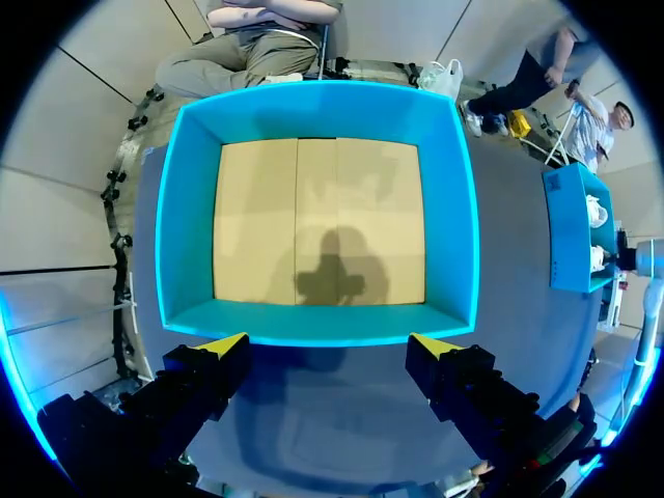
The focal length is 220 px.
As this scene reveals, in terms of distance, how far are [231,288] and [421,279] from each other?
0.316 metres

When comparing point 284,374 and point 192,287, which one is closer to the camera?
point 192,287

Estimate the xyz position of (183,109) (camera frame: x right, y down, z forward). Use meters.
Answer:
(-0.204, -0.200, 0.203)

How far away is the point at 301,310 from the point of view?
0.308 m

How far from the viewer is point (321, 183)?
33.8cm

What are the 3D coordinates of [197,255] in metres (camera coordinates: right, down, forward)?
(-0.202, 0.003, 0.292)

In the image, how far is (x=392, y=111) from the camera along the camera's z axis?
0.252 metres

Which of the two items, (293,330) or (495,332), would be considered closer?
(293,330)

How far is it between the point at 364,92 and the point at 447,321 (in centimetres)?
30.3

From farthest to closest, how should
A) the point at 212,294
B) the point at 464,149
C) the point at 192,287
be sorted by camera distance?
the point at 212,294 > the point at 192,287 > the point at 464,149

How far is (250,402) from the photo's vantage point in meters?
0.342

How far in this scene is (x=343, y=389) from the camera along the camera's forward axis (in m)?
0.343

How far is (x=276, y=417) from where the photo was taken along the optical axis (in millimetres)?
342

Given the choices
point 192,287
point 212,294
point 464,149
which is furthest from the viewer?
point 212,294

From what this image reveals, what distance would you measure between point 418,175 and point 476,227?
17.2cm

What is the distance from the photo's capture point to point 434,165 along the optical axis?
0.290 m

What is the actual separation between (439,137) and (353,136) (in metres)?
0.144

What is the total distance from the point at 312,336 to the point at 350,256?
0.157 meters

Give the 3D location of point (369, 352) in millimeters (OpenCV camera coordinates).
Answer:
(68, 167, 344)

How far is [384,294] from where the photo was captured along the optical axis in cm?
33.9

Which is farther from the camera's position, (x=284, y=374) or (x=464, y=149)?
(x=284, y=374)

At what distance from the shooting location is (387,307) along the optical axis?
32.0cm

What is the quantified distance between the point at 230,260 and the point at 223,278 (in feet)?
0.109
